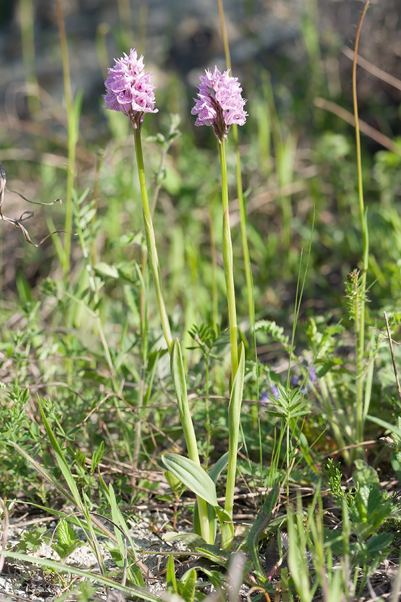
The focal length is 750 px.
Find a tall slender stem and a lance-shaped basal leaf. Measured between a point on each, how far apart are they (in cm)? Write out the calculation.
Tall slender stem: pixel (228, 264), depth: about 36.5 cm
Lance-shaped basal leaf: pixel (262, 526), depth: about 38.4 cm
Offset in the image plane: about 13.5 cm
Depth offset = 38.4 - 36.5 = 1.9 cm
Straight-line distance = sqrt(offset in the image plane^2 + depth offset^2) = sqrt(13.5^2 + 1.9^2) = 13.6 cm
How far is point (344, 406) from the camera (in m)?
0.480
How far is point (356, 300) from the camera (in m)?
0.414
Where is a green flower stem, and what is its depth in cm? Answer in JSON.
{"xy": [166, 328], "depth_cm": 37.8}
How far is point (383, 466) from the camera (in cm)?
45.9
